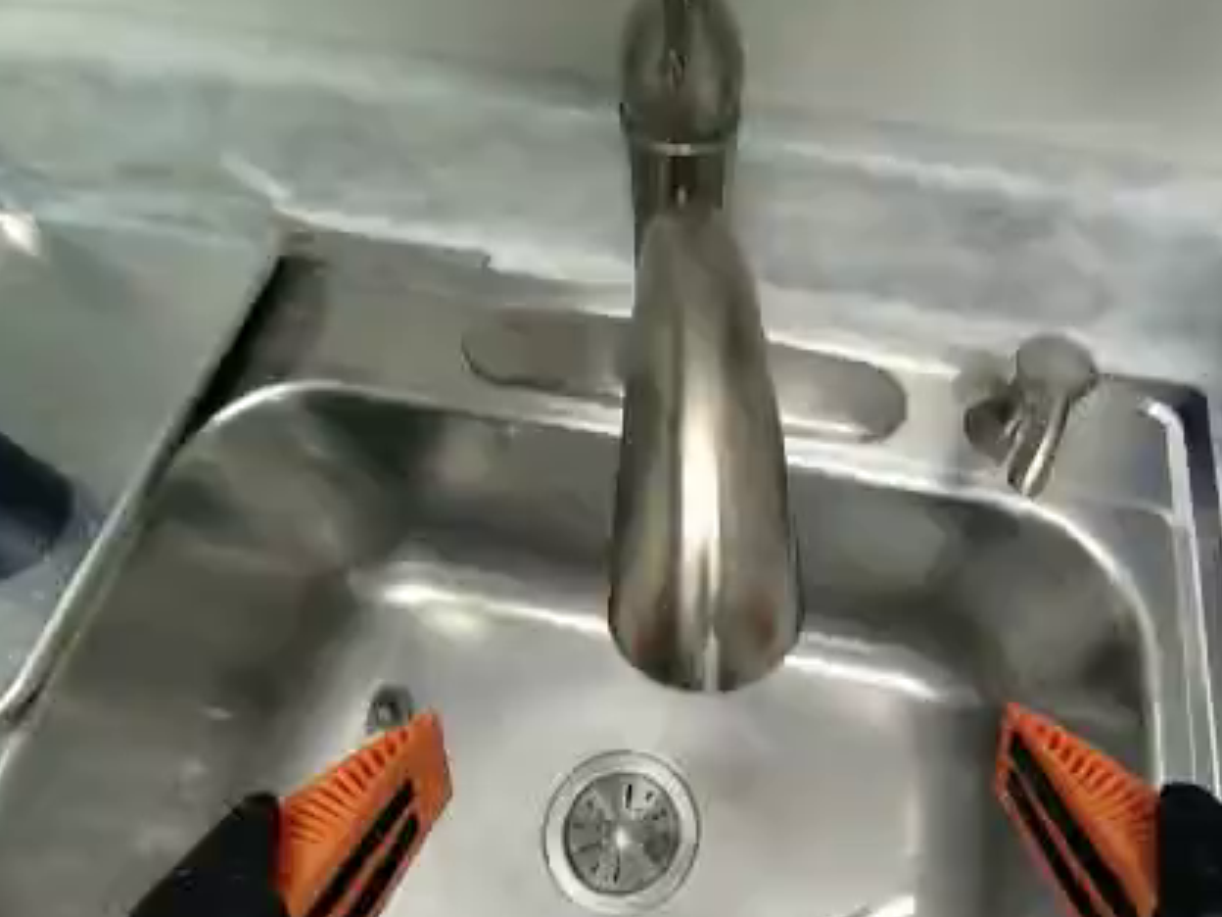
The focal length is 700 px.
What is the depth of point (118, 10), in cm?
37.9
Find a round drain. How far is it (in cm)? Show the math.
Position in the image: (621, 815)
Edges: (544, 831), (694, 831)
Span in the image = 694 − 544 = 150 px
Actual span ≈ 11.0 cm
Distance from the camera = focal length × actual span ÷ span in the image = 700 × 11.0 ÷ 150 = 51.3 cm
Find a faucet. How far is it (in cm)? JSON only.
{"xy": [706, 574], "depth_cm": 16.4}
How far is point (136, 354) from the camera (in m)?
0.410
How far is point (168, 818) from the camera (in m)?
0.388
